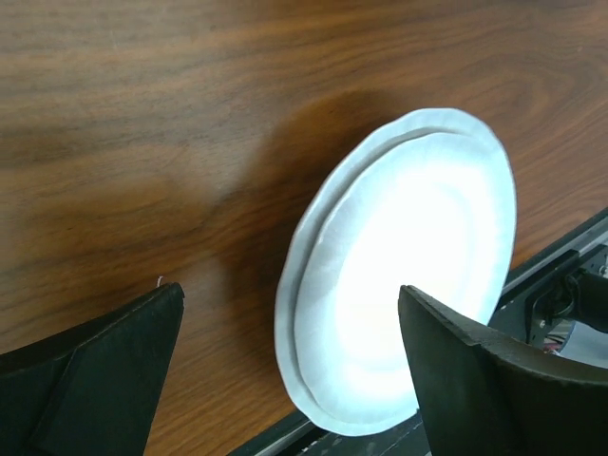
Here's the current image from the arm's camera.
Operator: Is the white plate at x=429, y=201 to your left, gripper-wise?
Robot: nope
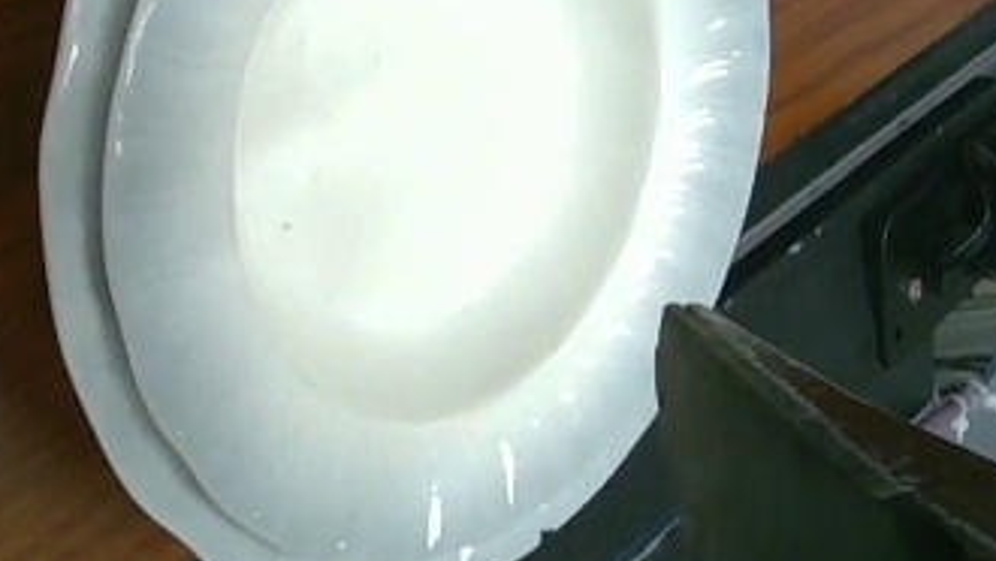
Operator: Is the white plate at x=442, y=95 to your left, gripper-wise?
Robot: nope
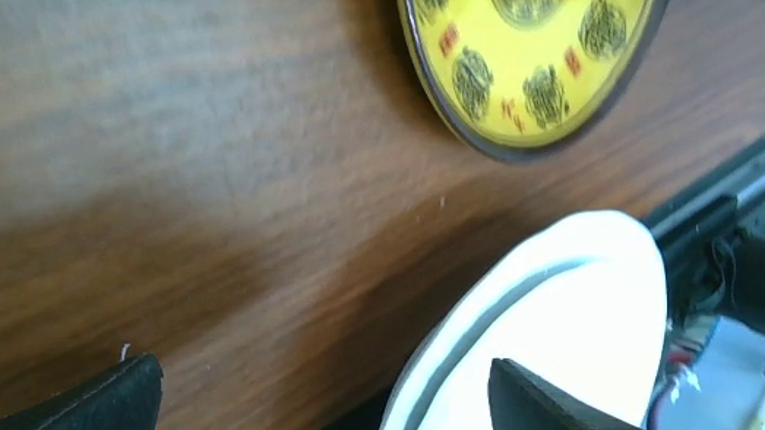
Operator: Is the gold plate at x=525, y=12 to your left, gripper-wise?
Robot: nope
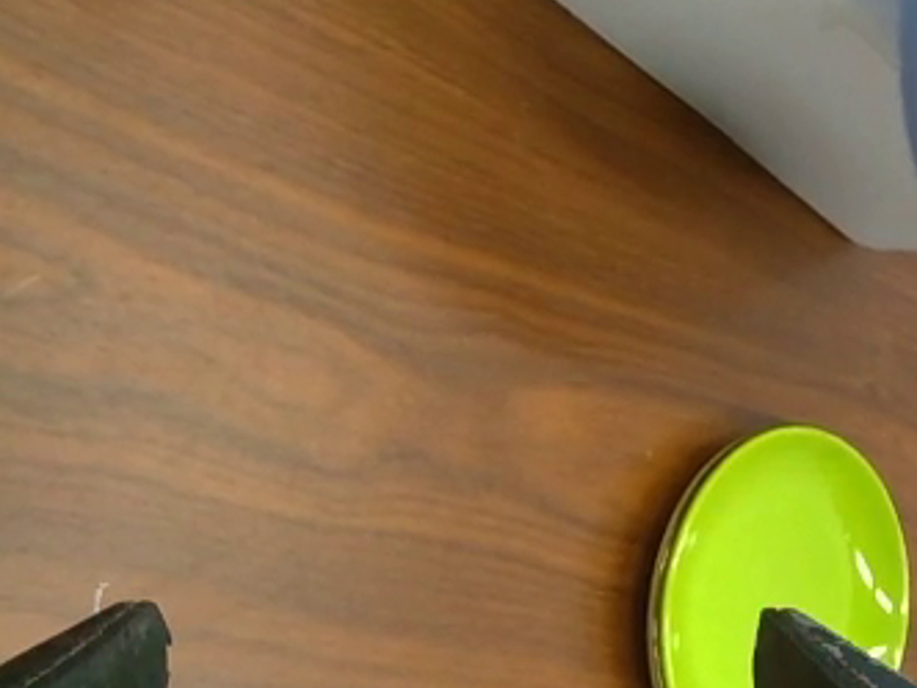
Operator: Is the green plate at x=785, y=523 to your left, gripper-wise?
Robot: nope
